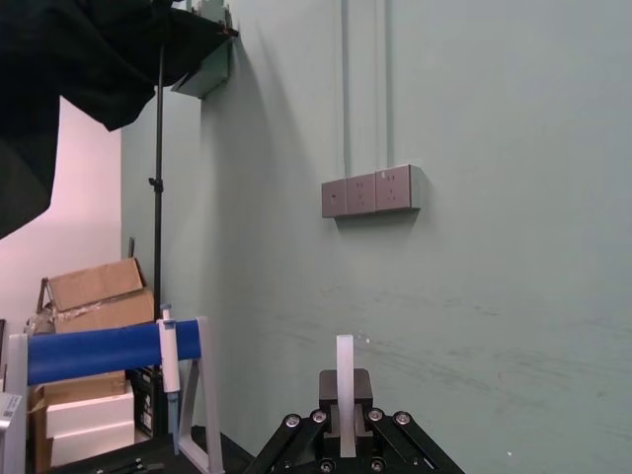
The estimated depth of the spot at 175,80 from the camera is 130 cm.
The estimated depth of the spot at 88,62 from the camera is 109 cm.
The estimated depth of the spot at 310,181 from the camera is 105 cm.
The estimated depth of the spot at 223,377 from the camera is 142 cm.
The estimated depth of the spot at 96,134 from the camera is 240 cm.
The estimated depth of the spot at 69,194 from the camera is 231 cm.
